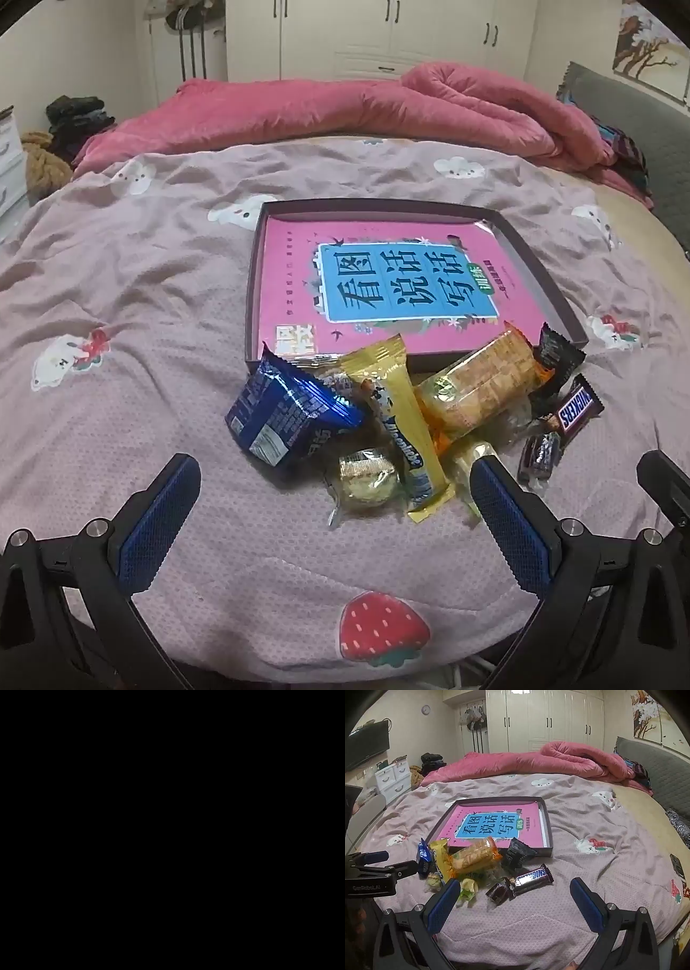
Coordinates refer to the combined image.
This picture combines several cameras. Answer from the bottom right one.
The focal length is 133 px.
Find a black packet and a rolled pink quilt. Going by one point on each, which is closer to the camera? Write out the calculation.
Black packet: pixel (517, 856), depth ≈ 22.4 cm
Rolled pink quilt: pixel (539, 761), depth ≈ 70.6 cm
Compare the depths: 22.4 < 70.6
Answer: black packet
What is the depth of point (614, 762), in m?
0.661
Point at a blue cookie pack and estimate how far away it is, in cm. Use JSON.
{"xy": [423, 857], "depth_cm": 21.5}
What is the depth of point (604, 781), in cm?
76.5
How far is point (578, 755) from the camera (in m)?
0.760
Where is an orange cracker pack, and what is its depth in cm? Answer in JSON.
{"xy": [474, 856], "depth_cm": 21.0}
